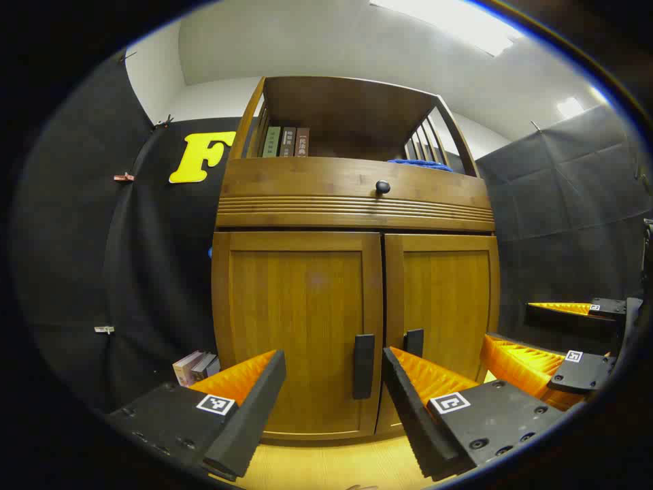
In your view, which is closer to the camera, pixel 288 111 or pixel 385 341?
pixel 385 341

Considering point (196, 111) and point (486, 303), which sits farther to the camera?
point (196, 111)

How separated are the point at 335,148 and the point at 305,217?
0.613 metres

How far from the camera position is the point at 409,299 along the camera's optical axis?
33.2 centimetres

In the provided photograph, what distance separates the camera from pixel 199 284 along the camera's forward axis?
657mm

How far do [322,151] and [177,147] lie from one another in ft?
2.253

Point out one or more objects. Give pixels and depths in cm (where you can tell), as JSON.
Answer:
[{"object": "round knob", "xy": [382, 187], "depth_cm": 34.3}, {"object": "wooden floor", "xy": [326, 466]}, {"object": "blue cloth", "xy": [417, 162]}, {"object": "dark vertical handle", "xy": [364, 365], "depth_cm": 28.6}]

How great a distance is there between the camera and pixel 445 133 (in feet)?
4.193

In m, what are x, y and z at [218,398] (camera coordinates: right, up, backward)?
(-0.050, -0.078, -0.066)

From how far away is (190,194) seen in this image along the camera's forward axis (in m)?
0.709

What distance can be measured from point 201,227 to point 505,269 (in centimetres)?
145.6

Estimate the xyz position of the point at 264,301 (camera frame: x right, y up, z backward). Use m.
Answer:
(-0.096, -0.098, -0.313)

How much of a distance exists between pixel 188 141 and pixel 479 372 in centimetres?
140.8

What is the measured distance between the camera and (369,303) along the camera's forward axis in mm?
326

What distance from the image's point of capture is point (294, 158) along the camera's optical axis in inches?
14.50

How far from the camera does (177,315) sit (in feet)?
1.997

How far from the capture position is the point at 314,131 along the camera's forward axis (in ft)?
2.506

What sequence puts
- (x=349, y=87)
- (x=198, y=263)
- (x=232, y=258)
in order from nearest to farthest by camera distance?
(x=232, y=258) < (x=349, y=87) < (x=198, y=263)
